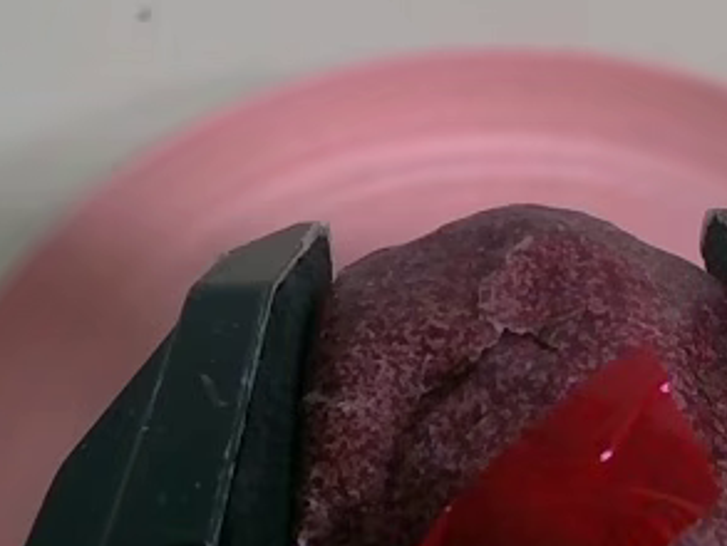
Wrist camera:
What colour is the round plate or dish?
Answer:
Pink
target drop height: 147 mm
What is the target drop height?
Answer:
147 mm
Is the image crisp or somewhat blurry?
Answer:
Somewhat blurry
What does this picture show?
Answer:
A close-up of a dark purple, rough-skinned round object with a shiny red piece on it, between dark gripper fingers over a pink dish.
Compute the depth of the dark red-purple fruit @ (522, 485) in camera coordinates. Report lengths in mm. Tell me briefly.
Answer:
Around 68mm.
